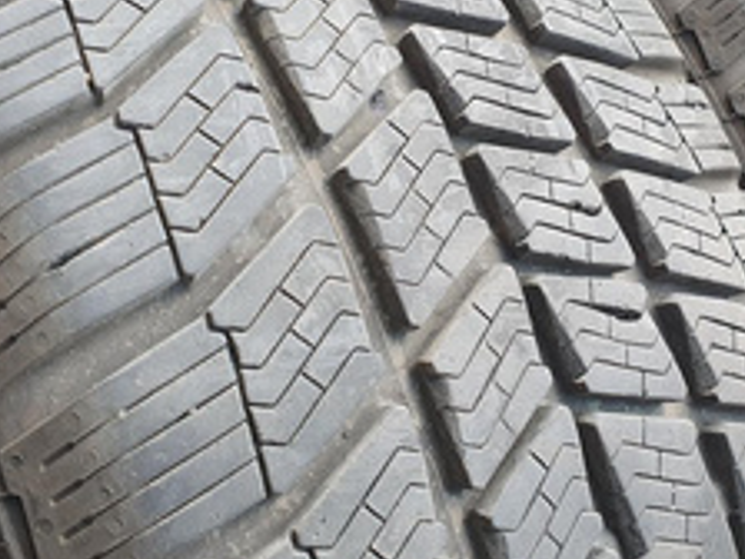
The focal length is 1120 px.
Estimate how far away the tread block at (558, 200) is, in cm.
23.7
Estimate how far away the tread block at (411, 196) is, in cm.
22.0
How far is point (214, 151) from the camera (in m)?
0.20
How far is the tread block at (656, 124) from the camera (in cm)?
27.3
